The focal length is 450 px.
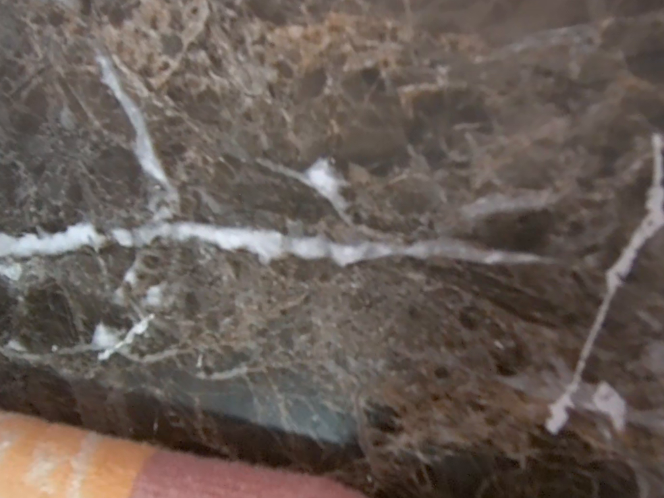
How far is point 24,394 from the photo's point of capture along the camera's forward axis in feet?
0.447

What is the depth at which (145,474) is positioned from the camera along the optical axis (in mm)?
102

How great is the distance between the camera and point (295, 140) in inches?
4.02

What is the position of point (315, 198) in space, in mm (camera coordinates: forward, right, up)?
(101, -3, 10)

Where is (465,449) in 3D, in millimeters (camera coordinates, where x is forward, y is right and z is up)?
(91, 29, -40)

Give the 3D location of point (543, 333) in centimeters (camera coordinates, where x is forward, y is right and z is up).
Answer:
(8.4, 4.2, -1.6)

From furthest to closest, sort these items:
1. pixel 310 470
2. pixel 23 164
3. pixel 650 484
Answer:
1. pixel 23 164
2. pixel 310 470
3. pixel 650 484

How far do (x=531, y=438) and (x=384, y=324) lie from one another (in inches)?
1.45

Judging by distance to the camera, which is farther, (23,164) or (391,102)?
(23,164)

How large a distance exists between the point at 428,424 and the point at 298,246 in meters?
0.046

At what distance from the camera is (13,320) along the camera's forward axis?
0.446 ft

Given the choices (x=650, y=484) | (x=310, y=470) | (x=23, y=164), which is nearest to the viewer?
(x=650, y=484)

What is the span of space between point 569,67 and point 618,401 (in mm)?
60

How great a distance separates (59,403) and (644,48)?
0.158 meters

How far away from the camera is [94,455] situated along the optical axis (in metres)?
0.107

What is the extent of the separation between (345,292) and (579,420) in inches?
2.09

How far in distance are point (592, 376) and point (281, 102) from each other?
0.273 feet

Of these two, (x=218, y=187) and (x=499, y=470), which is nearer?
(x=499, y=470)

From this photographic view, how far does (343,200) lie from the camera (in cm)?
9.8

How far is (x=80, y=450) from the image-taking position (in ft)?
0.358

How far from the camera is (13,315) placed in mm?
136

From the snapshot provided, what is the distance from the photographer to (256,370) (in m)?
0.108
